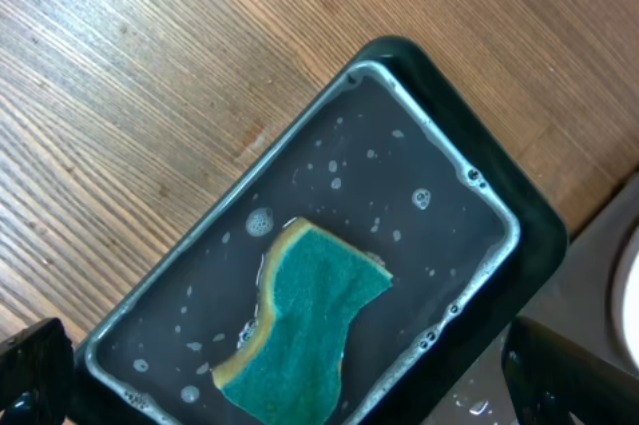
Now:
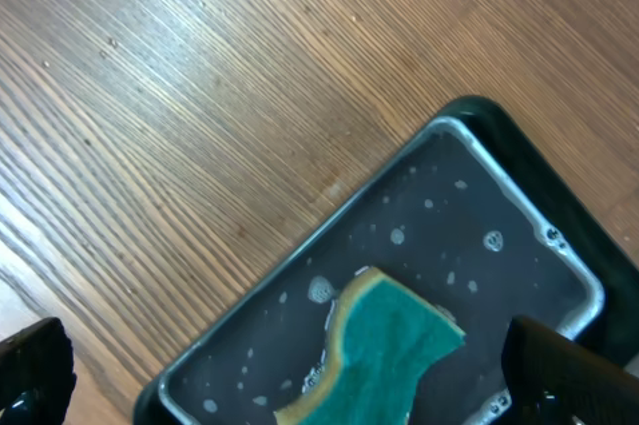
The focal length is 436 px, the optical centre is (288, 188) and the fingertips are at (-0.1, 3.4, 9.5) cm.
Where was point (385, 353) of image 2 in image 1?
[315, 301]
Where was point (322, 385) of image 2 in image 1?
[256, 338]
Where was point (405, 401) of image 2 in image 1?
[337, 346]
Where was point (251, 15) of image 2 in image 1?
out of view
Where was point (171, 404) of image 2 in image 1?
[101, 373]
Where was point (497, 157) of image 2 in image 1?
[420, 100]
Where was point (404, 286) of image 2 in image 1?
[332, 234]
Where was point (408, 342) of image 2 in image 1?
[337, 289]
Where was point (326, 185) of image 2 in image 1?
[250, 137]
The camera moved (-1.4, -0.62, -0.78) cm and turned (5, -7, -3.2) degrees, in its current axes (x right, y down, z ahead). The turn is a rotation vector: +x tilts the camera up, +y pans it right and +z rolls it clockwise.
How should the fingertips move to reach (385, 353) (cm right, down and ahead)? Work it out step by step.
Same point in image 1: (315, 301)
Lens distortion: small
With the camera's turn undone = (315, 301) rotated by (-5, 7, 3.2) degrees = (363, 348)
Disparity in x = 363 - 385 = -22 px
Pixels from centre = 363 - 288 = 75 px
Depth = (focal length × move right - pixels from centre × move ahead) / disparity = (436 × (-1.4) - 75 × (-0.78)) / (-22) = (-610.4 - (-58.5)) / (-22) = -551.9 / (-22) = 25.1 cm
Right of the camera = (x - centre x) × depth / focal length = (385 - 288) × 25.1 / 436 = 5.6 cm
Down from the camera = (y - centre y) × depth / focal length = (353 - 188) × 25.1 / 436 = 9.5 cm
From the fingertips = (right, down, depth) - fingertips = (5.6, 9.5, 25.1) - (-0.1, 3.4, 9.5) = (5.7, 6.1, 15.6) cm
Between the fingers? no
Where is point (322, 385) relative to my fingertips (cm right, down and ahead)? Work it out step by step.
Same point in image 1: (256, 338)
Lens distortion: small, but the point shifts too little to triangulate reliably
Depth by eye ≈ 26.1 cm
Right of the camera = (x - centre x) × depth / focal length = (322 - 288) × 26.1 / 436 = 2.0 cm
Down from the camera = (y - centre y) × depth / focal length = (385 - 188) × 26.1 / 436 = 11.8 cm
From the fingertips = (right, down, depth) - fingertips = (2.0, 11.8, 26.1) - (-0.1, 3.4, 9.5) = (2.1, 8.4, 16.6) cm
Between the fingers? no
